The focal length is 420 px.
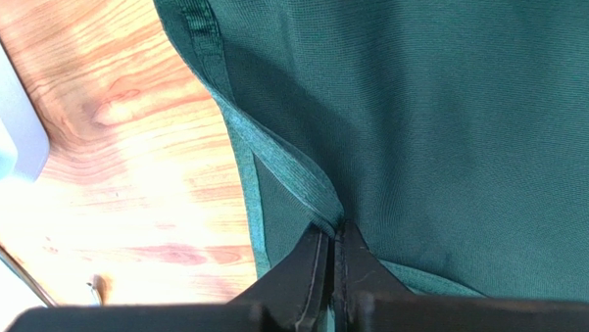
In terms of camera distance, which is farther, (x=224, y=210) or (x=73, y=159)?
(x=73, y=159)

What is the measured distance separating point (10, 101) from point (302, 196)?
7.36 inches

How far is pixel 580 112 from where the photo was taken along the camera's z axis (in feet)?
0.388

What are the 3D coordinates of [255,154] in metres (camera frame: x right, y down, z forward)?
(-0.015, -0.005, 0.175)

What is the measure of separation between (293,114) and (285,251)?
0.245 feet

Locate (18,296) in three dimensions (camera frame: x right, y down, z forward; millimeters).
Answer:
(-281, 134, 451)

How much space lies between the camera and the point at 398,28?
134mm

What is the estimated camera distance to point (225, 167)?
0.206 meters

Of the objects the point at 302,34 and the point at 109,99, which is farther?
the point at 109,99

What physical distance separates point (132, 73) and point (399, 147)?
13.0 centimetres

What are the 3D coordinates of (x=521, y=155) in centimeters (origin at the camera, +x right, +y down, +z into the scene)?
(7.5, -0.4, 13.3)

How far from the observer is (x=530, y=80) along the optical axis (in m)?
0.121

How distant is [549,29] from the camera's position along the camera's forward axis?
0.370 feet

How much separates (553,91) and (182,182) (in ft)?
0.577

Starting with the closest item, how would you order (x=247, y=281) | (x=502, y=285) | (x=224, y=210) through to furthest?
1. (x=502, y=285)
2. (x=224, y=210)
3. (x=247, y=281)

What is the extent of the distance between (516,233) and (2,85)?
266 millimetres

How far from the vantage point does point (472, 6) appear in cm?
12.0

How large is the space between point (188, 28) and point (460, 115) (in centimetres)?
10.6

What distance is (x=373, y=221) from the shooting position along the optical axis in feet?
0.566

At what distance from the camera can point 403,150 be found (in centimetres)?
15.4

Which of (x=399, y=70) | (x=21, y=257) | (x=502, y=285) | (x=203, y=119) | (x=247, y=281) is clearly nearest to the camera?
(x=399, y=70)

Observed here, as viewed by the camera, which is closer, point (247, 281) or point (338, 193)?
point (338, 193)

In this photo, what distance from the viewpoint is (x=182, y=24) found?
0.166 metres
